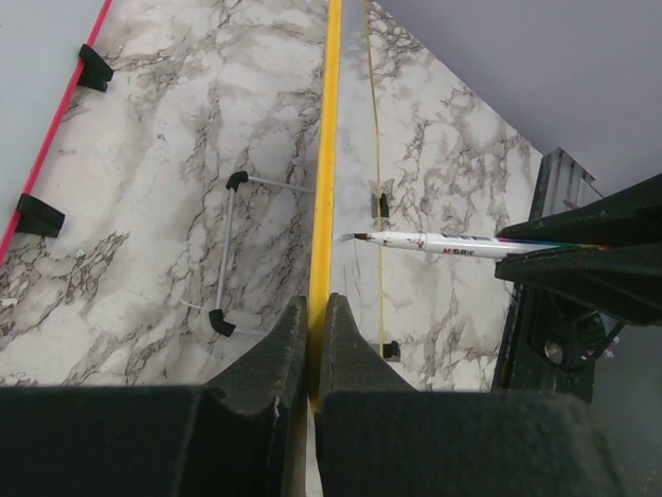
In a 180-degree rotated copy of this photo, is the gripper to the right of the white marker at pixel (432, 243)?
yes
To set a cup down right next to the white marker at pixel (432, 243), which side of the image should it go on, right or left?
right
